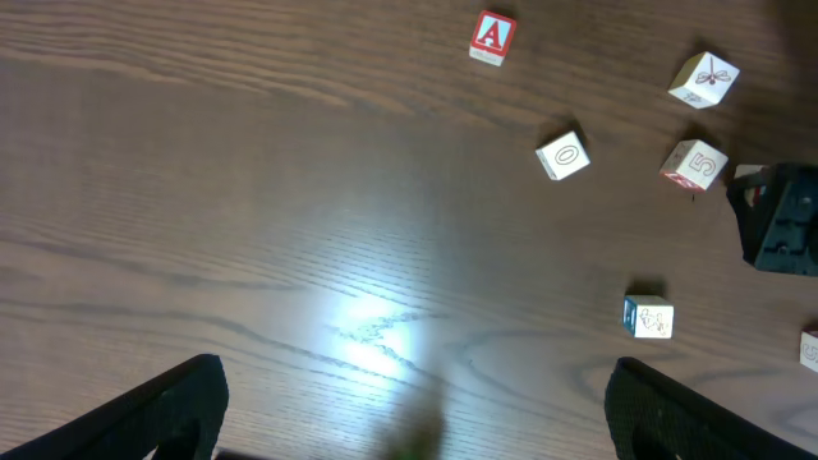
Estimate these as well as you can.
Which way does the cube seen at 706,77 travel if it's shoved outward, away from the photo's middle, left or right?
A. right
B. left
A. right
From the camera's view, if a tape measure were pulled out from the cube seen at 706,77 to reach the gripper, which way would it extend, left or right?
A. left
B. right
A. left
If the robot must leave behind whichever item appears nearer the top of the photo, which of the block seen at 648,311 or the cube seen at 706,77 does it take?
A. the cube
B. the block
B. the block
